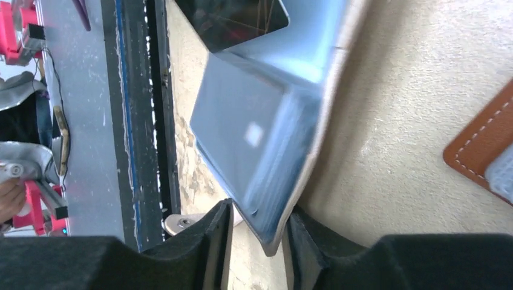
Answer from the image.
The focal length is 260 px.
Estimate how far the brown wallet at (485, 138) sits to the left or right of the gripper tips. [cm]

7.3 cm right

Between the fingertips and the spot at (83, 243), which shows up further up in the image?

the fingertips

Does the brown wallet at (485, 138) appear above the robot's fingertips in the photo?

yes

